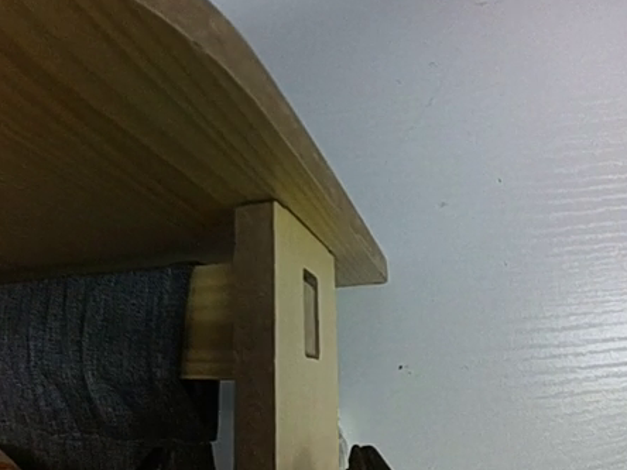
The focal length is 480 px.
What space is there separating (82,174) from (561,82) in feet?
0.66

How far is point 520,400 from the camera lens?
0.16 m

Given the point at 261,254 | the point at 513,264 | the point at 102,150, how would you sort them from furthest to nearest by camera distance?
1. the point at 513,264
2. the point at 261,254
3. the point at 102,150

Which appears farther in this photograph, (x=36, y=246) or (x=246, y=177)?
(x=36, y=246)

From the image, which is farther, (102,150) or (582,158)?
(582,158)

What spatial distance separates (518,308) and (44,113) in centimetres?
17.0

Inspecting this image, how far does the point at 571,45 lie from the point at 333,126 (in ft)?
0.41

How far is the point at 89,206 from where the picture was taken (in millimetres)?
99

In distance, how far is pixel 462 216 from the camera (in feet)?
0.63

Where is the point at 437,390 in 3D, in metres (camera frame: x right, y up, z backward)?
(0.048, -0.059, -0.175)

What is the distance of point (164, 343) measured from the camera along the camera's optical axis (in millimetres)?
124

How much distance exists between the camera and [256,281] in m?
0.10

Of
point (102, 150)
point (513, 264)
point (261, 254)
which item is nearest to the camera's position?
point (102, 150)

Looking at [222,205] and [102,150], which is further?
[222,205]

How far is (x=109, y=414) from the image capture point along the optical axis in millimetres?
128

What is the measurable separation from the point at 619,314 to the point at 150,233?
0.556 feet

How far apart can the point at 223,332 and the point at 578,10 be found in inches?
8.78

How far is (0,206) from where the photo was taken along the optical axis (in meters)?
0.10

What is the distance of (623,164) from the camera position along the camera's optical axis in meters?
0.18

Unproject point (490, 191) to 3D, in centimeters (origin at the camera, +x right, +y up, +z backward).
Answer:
(7.4, 1.8, -19.1)

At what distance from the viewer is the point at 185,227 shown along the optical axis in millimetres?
114

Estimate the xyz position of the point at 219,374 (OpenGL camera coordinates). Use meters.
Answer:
(-0.023, -0.036, -0.118)

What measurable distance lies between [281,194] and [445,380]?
113 millimetres
